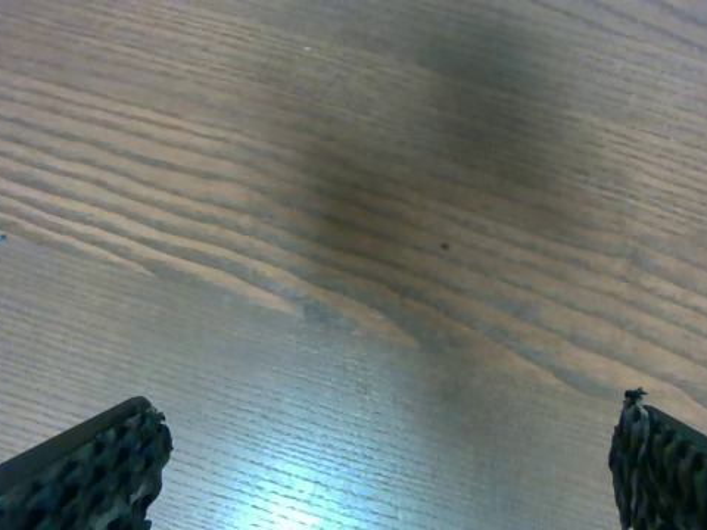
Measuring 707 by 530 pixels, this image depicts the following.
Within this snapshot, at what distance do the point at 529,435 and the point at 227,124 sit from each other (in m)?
0.217

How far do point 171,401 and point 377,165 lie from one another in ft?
0.501

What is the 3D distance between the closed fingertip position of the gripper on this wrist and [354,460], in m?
0.144

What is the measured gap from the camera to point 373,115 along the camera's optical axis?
0.815 ft

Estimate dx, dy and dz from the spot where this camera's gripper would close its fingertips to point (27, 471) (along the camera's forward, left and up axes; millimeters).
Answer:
(-23, 54, 4)

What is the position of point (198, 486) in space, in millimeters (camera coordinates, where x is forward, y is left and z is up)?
(229, 72, -104)

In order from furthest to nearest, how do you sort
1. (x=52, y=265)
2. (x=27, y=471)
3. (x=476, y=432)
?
(x=52, y=265) → (x=476, y=432) → (x=27, y=471)

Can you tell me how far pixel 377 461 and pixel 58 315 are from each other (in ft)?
0.559

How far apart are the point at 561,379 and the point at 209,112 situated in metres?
0.223

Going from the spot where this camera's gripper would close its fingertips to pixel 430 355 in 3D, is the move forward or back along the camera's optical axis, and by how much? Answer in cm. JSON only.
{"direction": "forward", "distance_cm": 13.6}

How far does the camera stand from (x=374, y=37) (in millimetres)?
255

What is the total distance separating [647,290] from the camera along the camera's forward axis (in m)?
0.228

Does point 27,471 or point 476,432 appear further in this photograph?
point 476,432

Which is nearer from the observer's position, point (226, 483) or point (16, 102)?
point (226, 483)

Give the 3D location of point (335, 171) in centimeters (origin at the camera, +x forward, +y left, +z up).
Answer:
(24.6, 0.9, 4.8)

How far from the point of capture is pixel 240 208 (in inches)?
9.69

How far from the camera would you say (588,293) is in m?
0.230

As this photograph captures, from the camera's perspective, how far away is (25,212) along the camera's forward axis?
25.2 centimetres

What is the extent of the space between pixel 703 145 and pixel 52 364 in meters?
0.348

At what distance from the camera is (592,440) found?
0.723 feet

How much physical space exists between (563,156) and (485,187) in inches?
1.76

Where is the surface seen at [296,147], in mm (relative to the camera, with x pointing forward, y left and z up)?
(249, 28, 60)

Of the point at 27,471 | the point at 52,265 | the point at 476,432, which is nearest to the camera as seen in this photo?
the point at 27,471

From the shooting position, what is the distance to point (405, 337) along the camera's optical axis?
232 millimetres

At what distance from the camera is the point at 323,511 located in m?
0.224

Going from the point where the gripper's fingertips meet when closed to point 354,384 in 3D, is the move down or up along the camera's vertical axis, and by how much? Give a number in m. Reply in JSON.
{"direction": "down", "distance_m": 0.024}

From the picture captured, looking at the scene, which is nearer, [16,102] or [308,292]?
[308,292]
